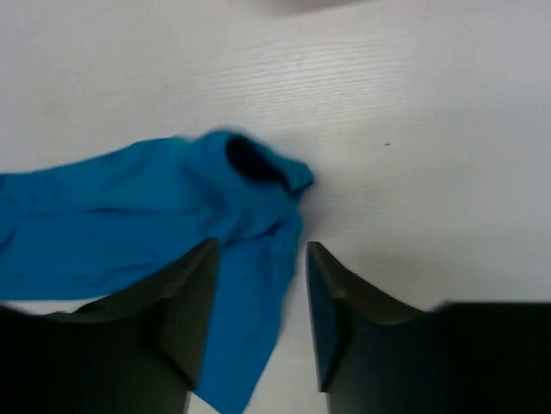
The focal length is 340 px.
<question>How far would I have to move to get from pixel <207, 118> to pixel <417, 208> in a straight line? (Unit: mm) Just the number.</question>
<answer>208</answer>
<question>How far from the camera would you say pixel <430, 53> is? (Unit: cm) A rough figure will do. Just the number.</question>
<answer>27</answer>
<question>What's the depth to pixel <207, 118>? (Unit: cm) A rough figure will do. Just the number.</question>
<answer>32</answer>
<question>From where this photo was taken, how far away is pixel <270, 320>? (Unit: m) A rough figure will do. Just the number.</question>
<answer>0.33</answer>
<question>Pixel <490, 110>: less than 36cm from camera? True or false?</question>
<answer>true</answer>
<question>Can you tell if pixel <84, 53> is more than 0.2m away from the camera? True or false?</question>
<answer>true</answer>
